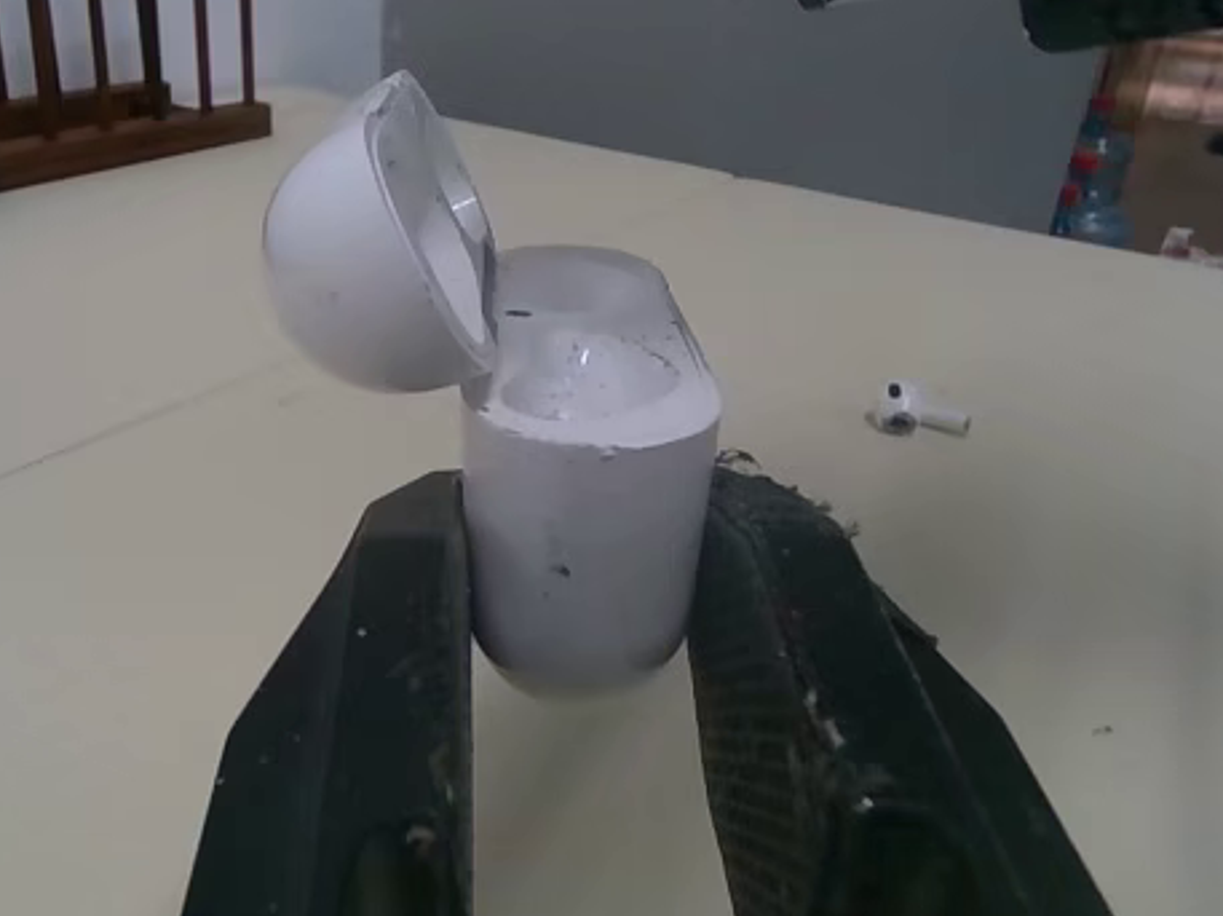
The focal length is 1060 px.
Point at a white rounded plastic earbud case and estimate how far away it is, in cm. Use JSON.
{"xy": [574, 354], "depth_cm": 8.3}
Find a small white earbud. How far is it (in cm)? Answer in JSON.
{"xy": [905, 408], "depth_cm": 32.7}
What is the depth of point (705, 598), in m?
0.086
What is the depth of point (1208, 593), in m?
0.253
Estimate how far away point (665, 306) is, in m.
0.090
